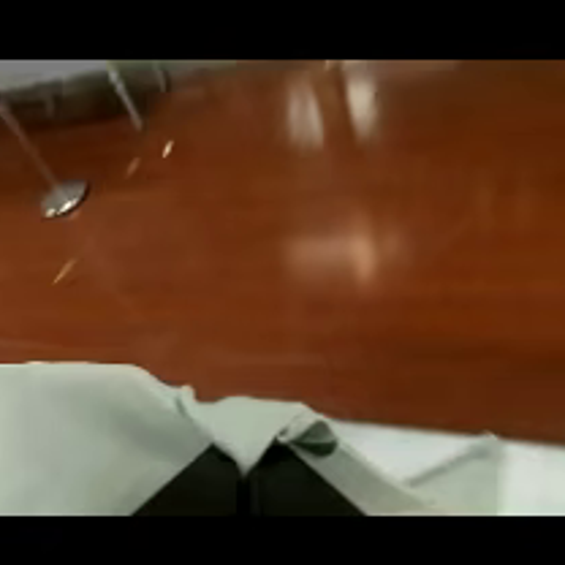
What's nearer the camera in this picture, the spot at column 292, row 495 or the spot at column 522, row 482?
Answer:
The spot at column 292, row 495
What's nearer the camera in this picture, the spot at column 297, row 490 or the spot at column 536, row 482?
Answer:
The spot at column 297, row 490
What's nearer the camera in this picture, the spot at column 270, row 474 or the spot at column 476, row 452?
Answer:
The spot at column 270, row 474
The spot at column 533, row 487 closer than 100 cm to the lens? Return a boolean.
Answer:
True
